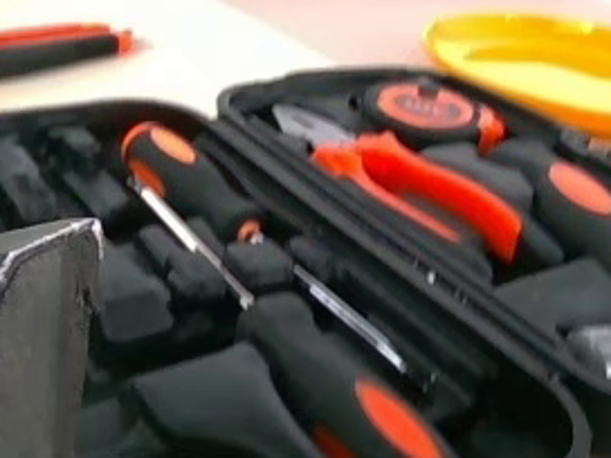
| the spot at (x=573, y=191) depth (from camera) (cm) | 33.2 |
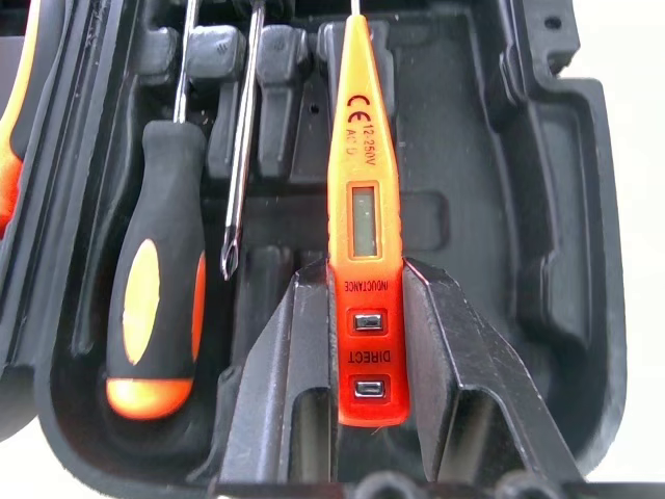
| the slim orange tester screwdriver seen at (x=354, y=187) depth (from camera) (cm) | 9.5 |
